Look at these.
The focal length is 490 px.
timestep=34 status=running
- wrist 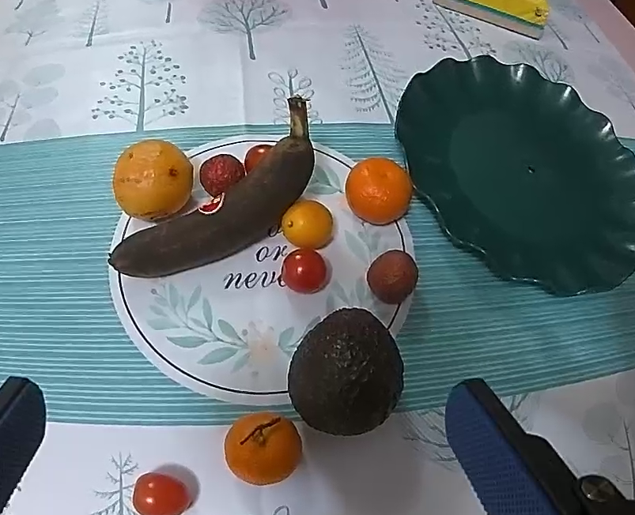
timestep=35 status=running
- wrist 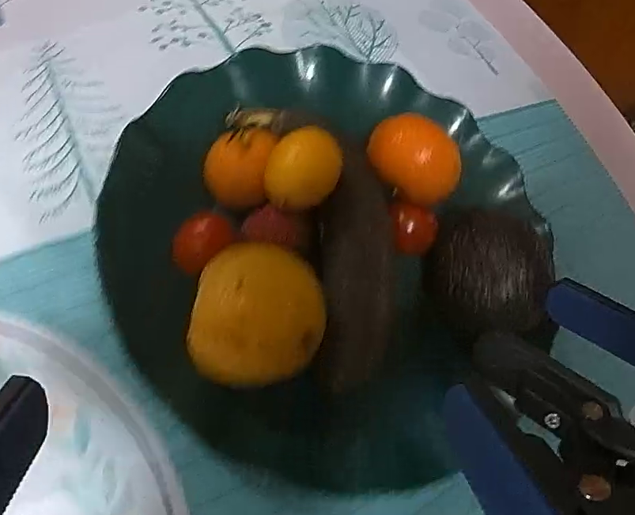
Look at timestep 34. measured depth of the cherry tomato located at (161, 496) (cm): 21
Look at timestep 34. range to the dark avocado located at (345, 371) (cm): 23
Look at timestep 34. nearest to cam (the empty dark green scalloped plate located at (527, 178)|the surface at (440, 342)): surface at (440, 342)
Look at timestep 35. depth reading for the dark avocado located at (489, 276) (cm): 20
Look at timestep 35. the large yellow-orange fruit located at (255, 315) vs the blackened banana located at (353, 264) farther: blackened banana
